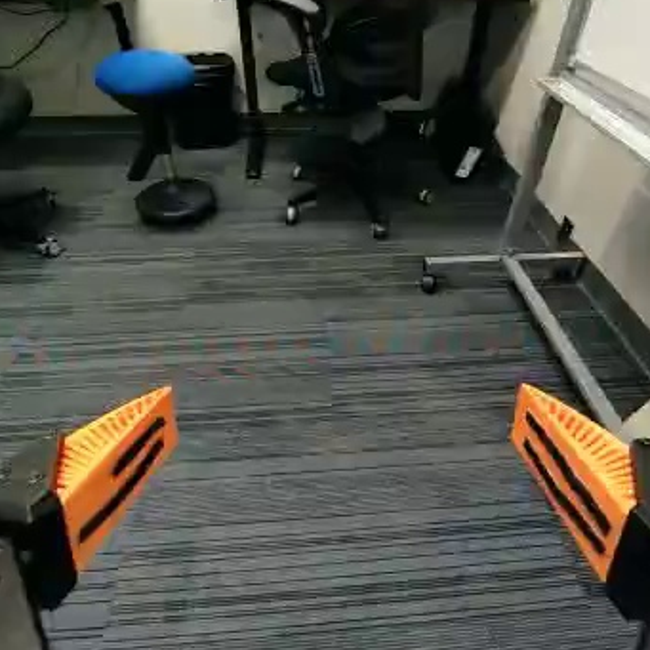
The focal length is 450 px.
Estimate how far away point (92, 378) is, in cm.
125.3
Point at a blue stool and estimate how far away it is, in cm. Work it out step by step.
Location: (149, 81)
Edges: (141, 50), (170, 225)
Apparent span = √((170 - 141)² + (225 - 50)²) = 177 px
True span ≈ 59.9 cm
Distance from the camera = focal length × true span / apparent span = 450 × 59.9 / 177 = 152.3 cm
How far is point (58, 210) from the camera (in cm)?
190.7
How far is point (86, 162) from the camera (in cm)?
224.4
